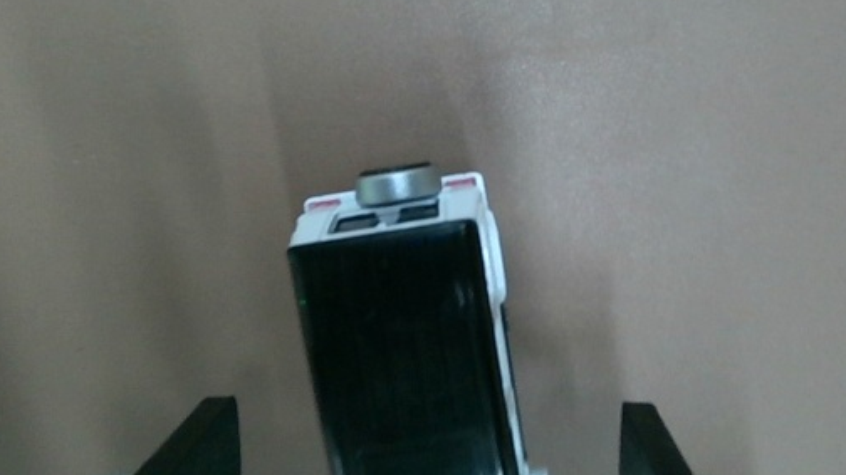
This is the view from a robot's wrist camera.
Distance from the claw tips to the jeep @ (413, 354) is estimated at 4 cm.
